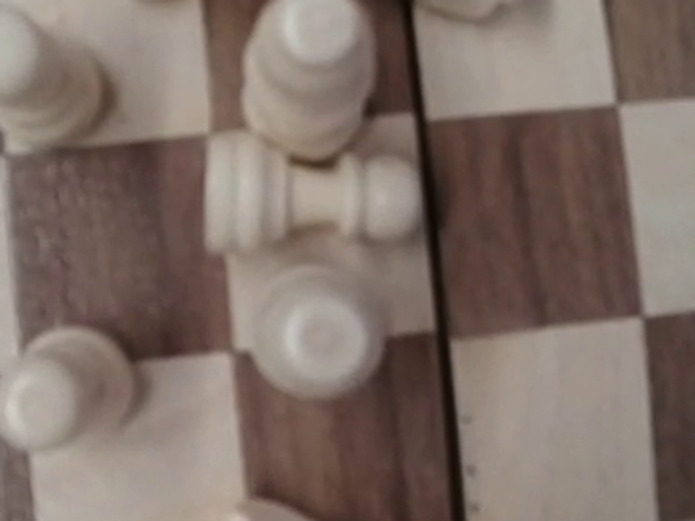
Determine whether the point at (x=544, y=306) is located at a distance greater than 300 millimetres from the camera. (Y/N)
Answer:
N
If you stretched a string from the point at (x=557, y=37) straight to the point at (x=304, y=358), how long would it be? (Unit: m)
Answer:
About 0.071 metres
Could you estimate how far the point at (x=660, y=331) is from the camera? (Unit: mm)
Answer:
About 141 millimetres
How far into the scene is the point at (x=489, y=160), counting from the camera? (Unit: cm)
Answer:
About 13.9 centimetres
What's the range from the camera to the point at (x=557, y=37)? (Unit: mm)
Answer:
About 141 millimetres
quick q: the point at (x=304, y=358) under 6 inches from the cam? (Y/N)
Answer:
Y
